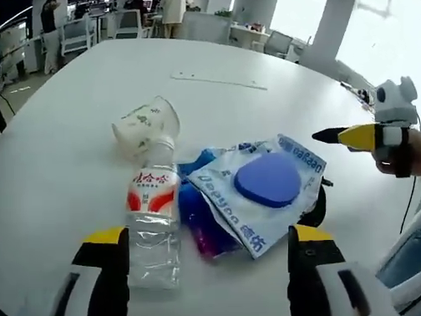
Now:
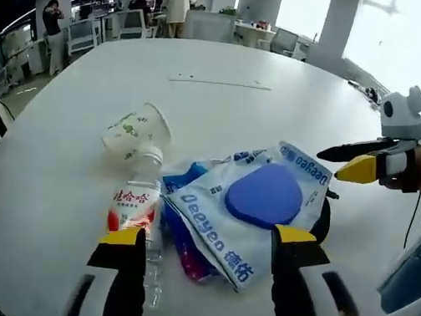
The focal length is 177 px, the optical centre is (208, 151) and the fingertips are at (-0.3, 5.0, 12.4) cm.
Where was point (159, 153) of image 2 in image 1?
[171, 141]
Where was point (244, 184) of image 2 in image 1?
[250, 169]
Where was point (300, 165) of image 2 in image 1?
[297, 155]
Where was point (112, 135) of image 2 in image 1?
[126, 124]
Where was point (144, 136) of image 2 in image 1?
[157, 126]
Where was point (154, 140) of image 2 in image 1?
[166, 130]
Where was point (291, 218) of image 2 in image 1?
[292, 199]
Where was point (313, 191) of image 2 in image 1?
[310, 177]
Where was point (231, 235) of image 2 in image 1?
[243, 212]
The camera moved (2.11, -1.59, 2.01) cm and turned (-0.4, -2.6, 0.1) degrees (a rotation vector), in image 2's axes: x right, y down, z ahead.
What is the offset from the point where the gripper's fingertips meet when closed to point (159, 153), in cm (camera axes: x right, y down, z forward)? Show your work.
Same point in image 1: (171, 141)
Lens distortion: small
Without the rotation = (171, 141) rotated by (0.4, 2.6, -0.1) degrees = (179, 140)
Parallax in x = 179 − 159 = 20 px
Pixels from centre = 179 − 208 = -29 px
Depth = (focal length × move right − pixels from centre × move ahead) / parallax = (177 × 2.11 − (-29) × 2.01) / 20 = (373.47 − (-58.29)) / 20 = 431.76 / 20 = 21.6 cm
Right of the camera = (x − centre x) × depth / focal length = (159 − 208) × 21.6 / 177 = -6.0 cm
Down from the camera = (y − centre y) × depth / focal length = (153 − 151) × 21.6 / 177 = 0.2 cm
From the fingertips = (right, down, depth) − fingertips = (-6.0, 0.2, 21.6) − (-0.3, 5.0, 12.4) = (-5.7, -4.8, 9.2) cm
Would closing now pinch that exact spot? no
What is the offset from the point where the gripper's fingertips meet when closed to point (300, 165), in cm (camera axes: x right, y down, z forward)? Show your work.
Same point in image 1: (297, 155)
Lens distortion: too large to triangulate
Estimated depth ≈ 23.5 cm
Right of the camera ≈ 13.5 cm
Down from the camera ≈ 2.0 cm
From the fingertips = (right, down, depth) − fingertips = (13.5, 2.0, 23.5) − (-0.3, 5.0, 12.4) = (13.8, -3.0, 11.1) cm
Would closing now pinch that exact spot? no
